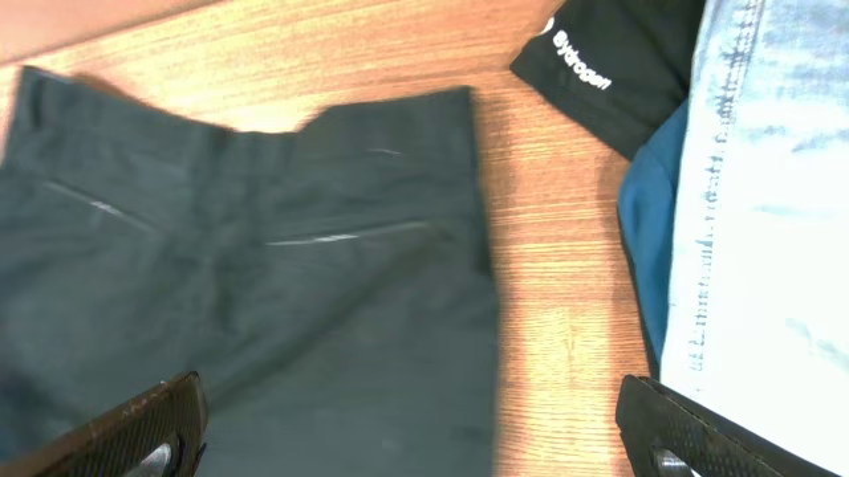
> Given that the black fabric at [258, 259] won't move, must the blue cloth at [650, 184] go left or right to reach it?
left
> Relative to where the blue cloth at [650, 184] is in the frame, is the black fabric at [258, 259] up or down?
down
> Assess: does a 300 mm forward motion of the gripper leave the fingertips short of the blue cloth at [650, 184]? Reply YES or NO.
NO.
